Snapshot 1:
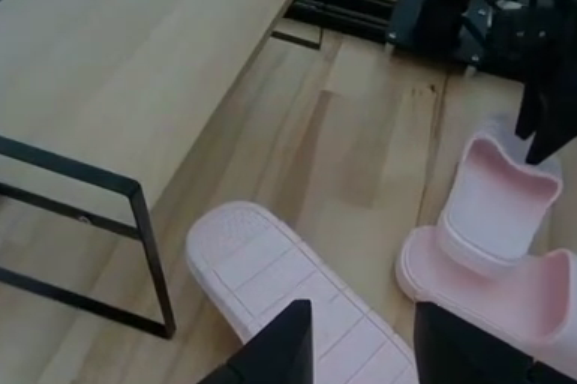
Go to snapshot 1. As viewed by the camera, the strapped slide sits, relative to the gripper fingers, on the right.
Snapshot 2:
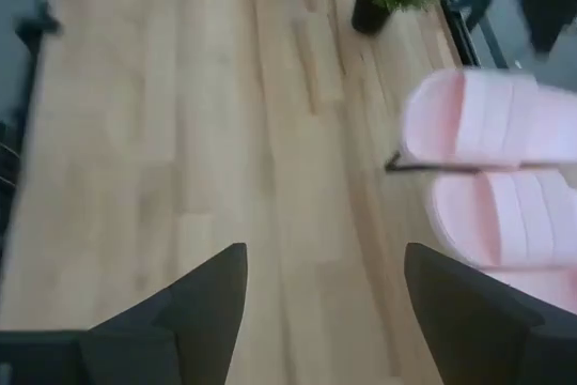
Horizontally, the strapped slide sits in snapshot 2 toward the right.
